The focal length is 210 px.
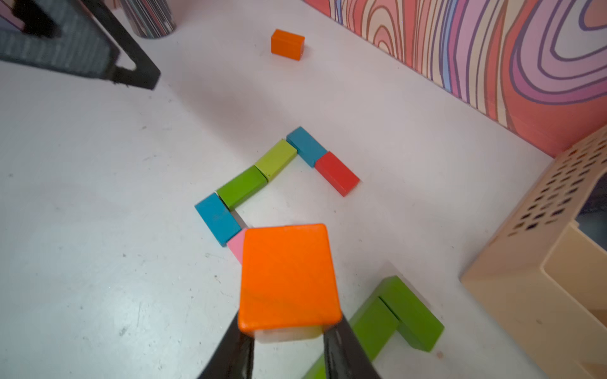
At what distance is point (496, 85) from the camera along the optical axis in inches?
15.24

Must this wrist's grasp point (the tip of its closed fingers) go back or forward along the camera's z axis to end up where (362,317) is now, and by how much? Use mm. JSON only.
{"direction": "forward", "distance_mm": 113}

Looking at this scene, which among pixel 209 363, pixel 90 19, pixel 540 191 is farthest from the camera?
pixel 540 191

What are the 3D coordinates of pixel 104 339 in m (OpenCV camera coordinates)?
(-0.187, 0.139, 0.209)

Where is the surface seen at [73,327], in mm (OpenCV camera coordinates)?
(-219, 129, 211)

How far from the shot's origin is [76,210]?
26.2 centimetres

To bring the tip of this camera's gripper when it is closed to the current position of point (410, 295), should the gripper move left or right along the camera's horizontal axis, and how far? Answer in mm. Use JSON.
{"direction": "right", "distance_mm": 120}

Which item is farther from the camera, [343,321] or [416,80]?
[416,80]

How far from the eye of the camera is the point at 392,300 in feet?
0.710

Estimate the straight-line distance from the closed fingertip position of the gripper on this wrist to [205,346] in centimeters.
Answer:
17.6

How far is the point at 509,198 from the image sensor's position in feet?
1.047

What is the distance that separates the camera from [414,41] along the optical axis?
17.63 inches

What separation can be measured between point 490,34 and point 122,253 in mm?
625

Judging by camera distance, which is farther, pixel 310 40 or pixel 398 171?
pixel 310 40

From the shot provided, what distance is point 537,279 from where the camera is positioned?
18.2 centimetres

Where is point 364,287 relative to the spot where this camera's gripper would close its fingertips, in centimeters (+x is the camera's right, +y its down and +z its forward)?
(8.2, 5.7, 15.2)

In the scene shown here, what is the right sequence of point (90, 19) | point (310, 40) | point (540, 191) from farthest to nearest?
point (310, 40) → point (540, 191) → point (90, 19)

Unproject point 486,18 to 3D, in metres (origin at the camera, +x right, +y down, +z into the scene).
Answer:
(0.321, -0.264, 0.352)

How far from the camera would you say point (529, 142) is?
1.284 feet

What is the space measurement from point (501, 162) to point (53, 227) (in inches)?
25.18

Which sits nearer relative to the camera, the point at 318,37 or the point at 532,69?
the point at 532,69

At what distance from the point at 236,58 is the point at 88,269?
38.4cm

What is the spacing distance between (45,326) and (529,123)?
2.415 ft

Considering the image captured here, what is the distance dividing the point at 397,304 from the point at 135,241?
0.299 m

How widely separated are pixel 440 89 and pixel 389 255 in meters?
0.347

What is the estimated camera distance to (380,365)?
216 mm
